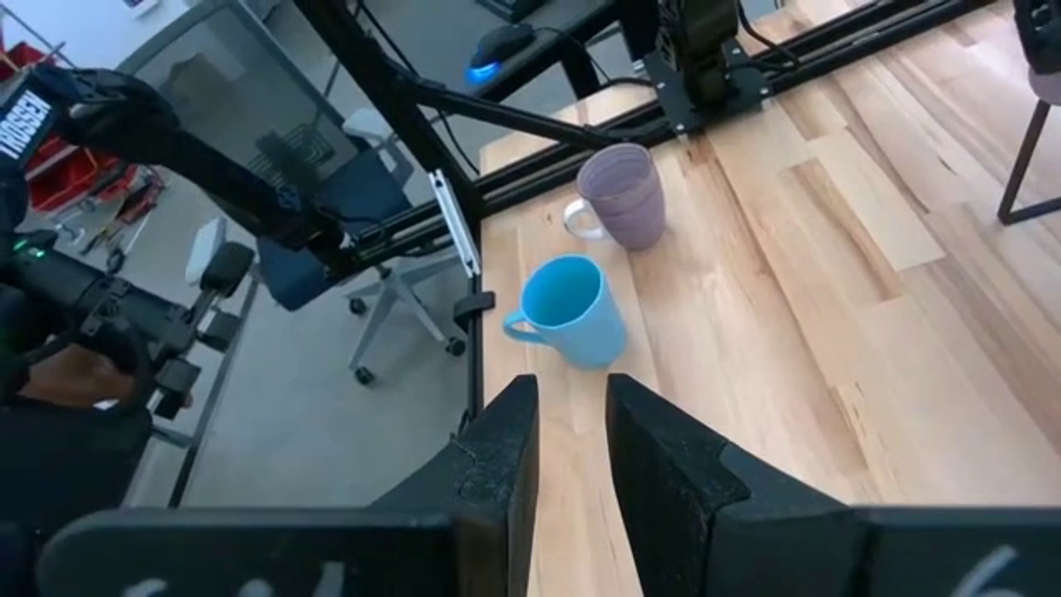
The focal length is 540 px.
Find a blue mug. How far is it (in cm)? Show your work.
Location: (587, 329)
Edges: (524, 286), (624, 330)
Span in the image = sqrt((624 - 524)^2 + (330 - 286)^2) = 109 px
Real span: about 11.2 cm
Distance = focal length * real span / span in the image = 540 * 11.2 / 109 = 55.5 cm
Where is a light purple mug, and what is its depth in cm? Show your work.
Location: (620, 189)
Edges: (611, 237), (631, 144)
Span in the image = sqrt((631 - 611)^2 + (237 - 144)^2) = 95 px
Real span: about 10.2 cm
Distance = focal length * real span / span in the image = 540 * 10.2 / 95 = 58.0 cm
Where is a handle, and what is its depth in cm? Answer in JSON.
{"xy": [581, 206], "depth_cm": 59.0}
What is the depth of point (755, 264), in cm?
55.6
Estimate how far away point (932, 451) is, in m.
0.396
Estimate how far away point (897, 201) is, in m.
0.524
